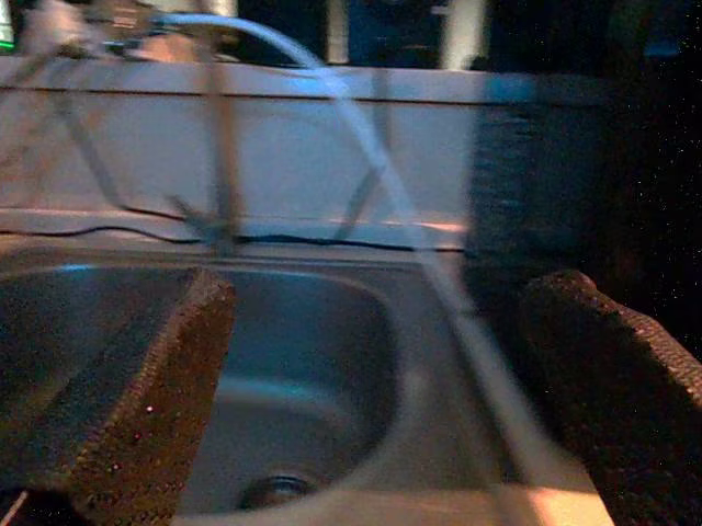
Input: Say the depth of point (87, 192).
Output: 57.6 cm
Input: Point (255, 465) and point (604, 231): which of them is farther from the lens?
Output: point (255, 465)
Input: Tell me if point (139, 475) is farther away than point (94, 145). (Y/N)
Output: N
Input: What's the distance between point (320, 301) and point (94, 145)?
Output: 34.7 cm
Input: What is the depth value of point (320, 301)?
Output: 49.2 cm
